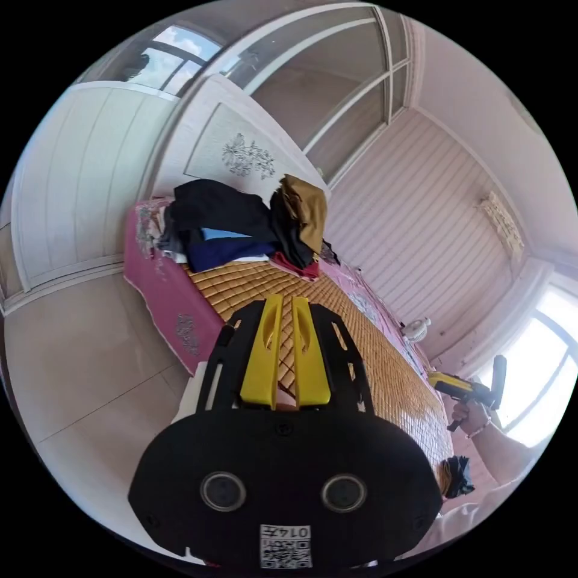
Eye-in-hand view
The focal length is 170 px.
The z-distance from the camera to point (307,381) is 6.6cm.
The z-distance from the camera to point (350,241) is 190.5cm.
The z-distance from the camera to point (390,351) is 84.7cm.
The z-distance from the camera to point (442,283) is 157.4cm.
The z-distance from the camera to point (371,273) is 190.9cm.
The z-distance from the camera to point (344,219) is 186.4cm.
